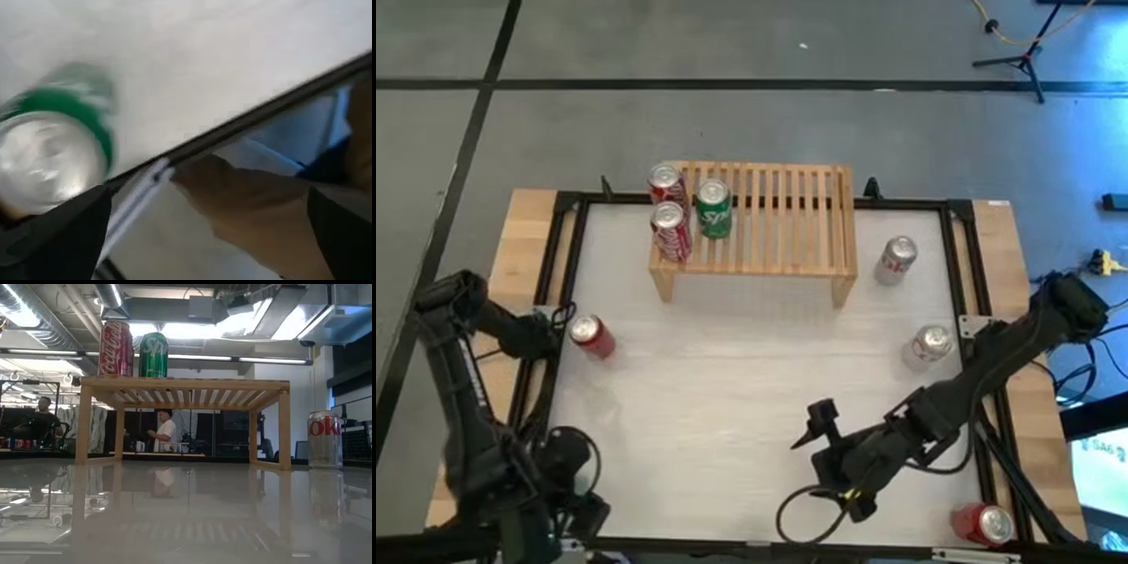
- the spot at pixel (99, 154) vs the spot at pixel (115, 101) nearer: the spot at pixel (99, 154)
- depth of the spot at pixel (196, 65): 26.0 centimetres
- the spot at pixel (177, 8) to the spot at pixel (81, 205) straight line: 19.8 centimetres
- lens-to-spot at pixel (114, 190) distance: 27.9 centimetres
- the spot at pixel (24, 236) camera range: 6.6 centimetres
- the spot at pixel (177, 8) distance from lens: 24.0 centimetres
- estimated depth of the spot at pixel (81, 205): 8.6 centimetres
